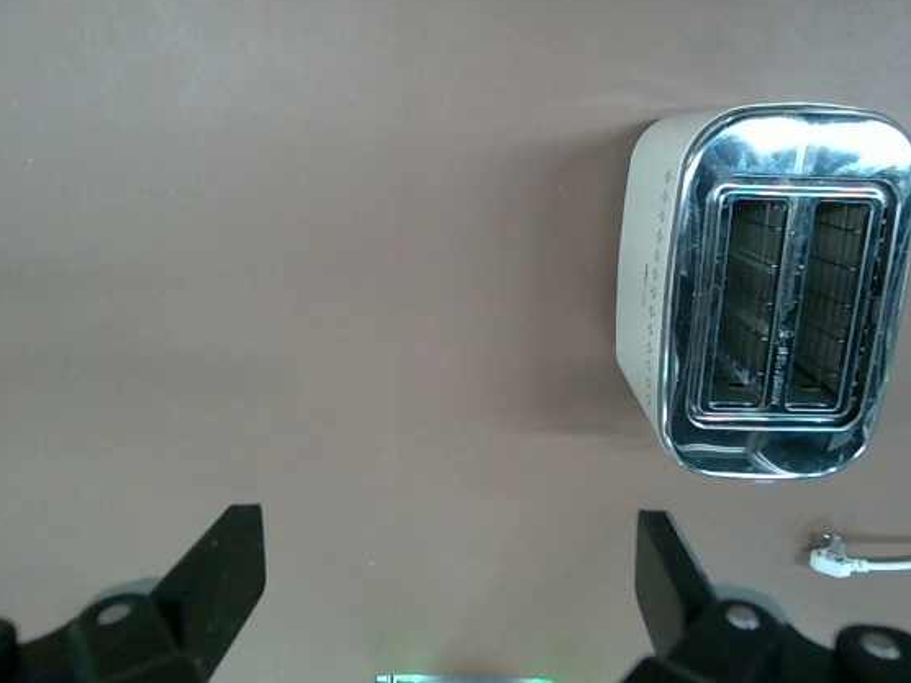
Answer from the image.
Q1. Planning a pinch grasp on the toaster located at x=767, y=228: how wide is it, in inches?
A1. 8.1 in

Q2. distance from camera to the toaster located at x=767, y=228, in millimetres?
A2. 404 mm

